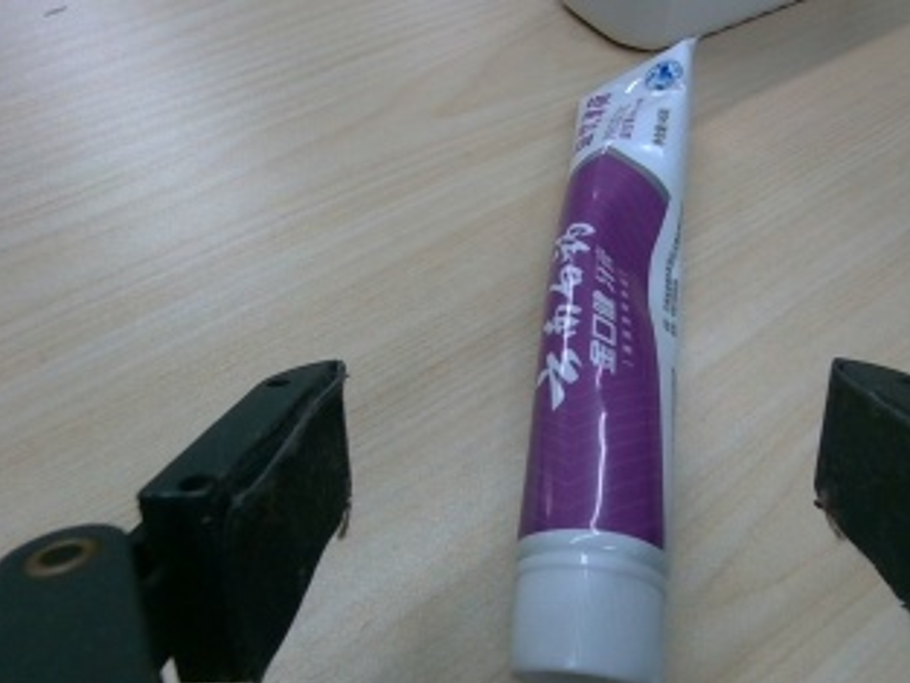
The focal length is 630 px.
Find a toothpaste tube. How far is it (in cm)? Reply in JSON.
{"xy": [603, 382], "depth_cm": 13.2}
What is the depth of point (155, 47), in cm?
24.4
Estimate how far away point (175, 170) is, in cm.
20.3
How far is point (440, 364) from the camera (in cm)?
16.4
